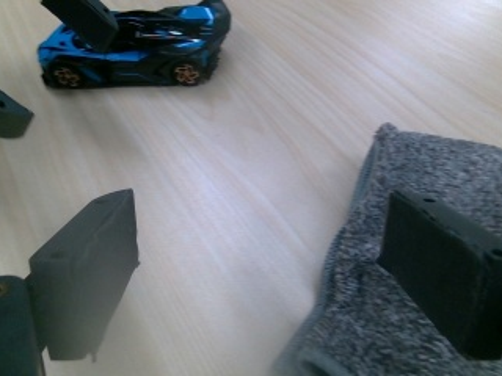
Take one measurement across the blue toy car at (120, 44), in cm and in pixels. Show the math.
Actual size: about 13.8 cm
Opposite edges: (38, 47), (221, 42)
Size in the image = sqrt((221 - 38)^2 + (47 - 42)^2) = 183 px
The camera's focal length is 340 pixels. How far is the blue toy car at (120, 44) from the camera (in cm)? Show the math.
Distance from the camera = focal length * actual size / size in the image = 340 * 13.8 / 183 = 25.6 cm
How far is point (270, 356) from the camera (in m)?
0.15
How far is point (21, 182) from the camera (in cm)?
21.4
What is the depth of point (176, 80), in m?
0.25
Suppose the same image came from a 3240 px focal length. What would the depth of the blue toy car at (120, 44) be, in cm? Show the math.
Distance from the camera = focal length * actual size / size in the image = 3240 * 13.8 / 183 = 244.3 cm
